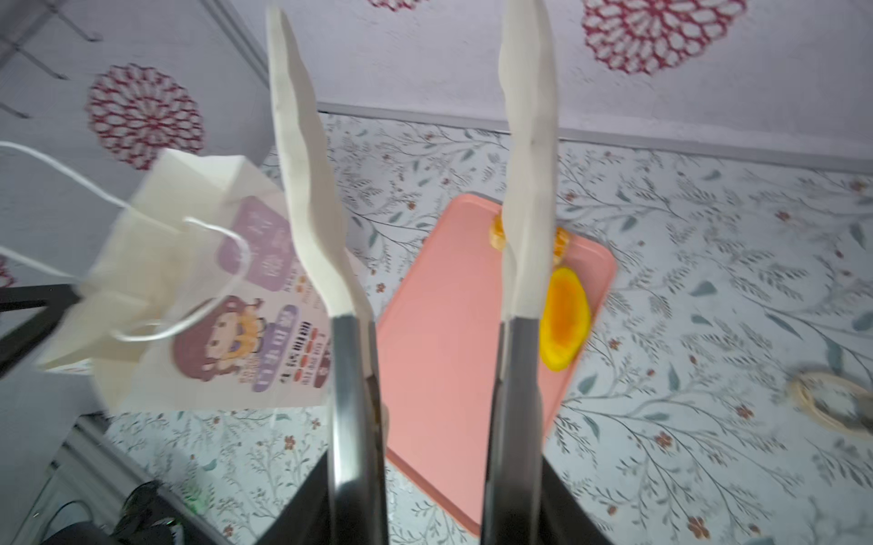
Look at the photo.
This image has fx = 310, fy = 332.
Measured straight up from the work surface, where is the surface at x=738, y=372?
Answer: Roughly 0.0 cm
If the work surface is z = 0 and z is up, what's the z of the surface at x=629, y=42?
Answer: Roughly 12.2 cm
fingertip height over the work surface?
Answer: Roughly 34.2 cm
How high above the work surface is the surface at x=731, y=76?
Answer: Roughly 8.2 cm
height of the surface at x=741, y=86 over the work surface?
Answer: Roughly 7.0 cm
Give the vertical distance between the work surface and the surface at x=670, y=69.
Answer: Roughly 8.8 cm
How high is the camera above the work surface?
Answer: Roughly 44.5 cm
